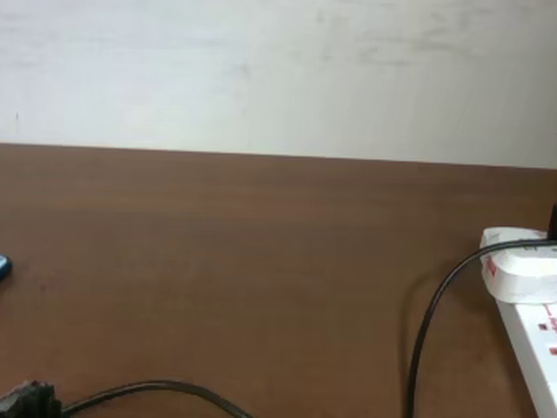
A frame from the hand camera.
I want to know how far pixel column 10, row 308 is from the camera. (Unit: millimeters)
387
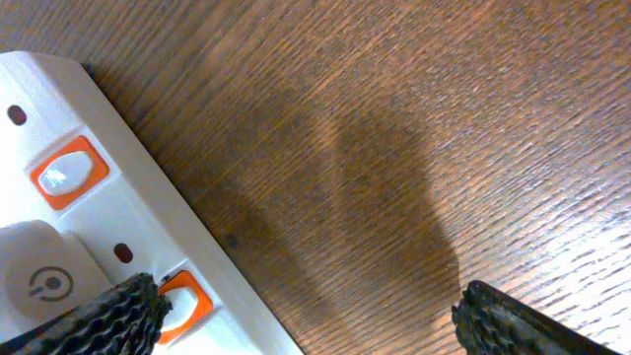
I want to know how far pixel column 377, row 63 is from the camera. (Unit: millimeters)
98
